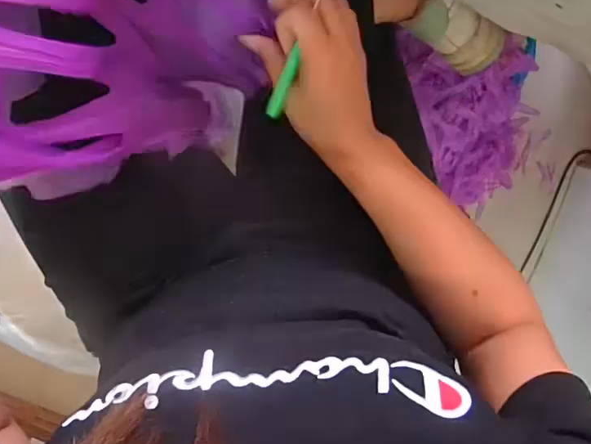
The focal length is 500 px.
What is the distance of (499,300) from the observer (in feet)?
1.240

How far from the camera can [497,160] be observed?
3.260 feet

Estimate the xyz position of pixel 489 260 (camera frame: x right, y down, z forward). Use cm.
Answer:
(15.6, 2.7, 37.9)

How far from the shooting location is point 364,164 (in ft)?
1.218

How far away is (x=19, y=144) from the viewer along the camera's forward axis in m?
0.267

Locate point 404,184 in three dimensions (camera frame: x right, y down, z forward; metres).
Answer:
(0.084, -0.029, 0.377)

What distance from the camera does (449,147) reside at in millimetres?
855

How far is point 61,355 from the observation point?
655mm

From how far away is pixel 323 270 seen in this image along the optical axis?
1.335ft

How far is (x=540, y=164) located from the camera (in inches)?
41.06

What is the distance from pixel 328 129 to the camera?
1.204 ft

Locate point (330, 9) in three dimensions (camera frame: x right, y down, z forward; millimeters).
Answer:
(29, -153, 342)
